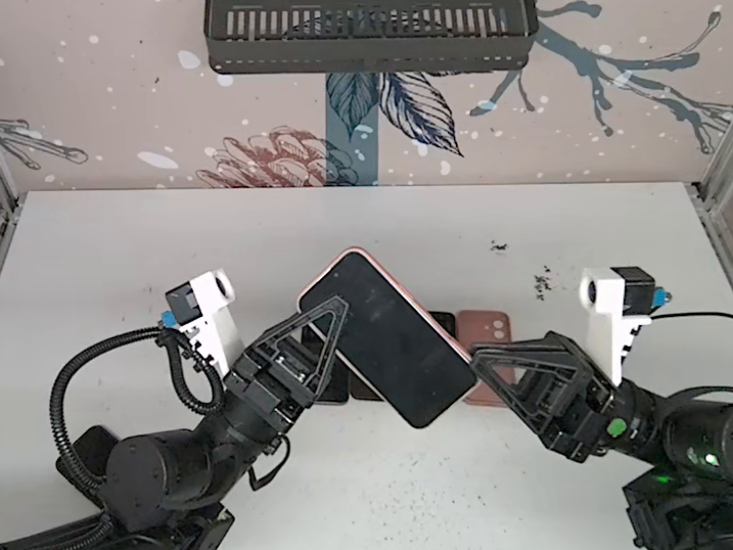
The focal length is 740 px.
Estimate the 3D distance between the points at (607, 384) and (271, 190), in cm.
81.2
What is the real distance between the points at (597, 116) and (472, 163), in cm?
21.0
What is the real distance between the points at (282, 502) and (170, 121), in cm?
63.1
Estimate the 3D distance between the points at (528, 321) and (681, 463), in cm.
51.8
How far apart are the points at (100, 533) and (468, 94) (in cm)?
86.5
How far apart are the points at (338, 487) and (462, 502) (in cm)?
15.1
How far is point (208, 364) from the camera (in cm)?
61.9
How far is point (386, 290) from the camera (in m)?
0.582
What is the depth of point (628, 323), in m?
0.565
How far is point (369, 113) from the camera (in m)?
1.191
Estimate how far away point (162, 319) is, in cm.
62.8
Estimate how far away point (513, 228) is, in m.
1.213
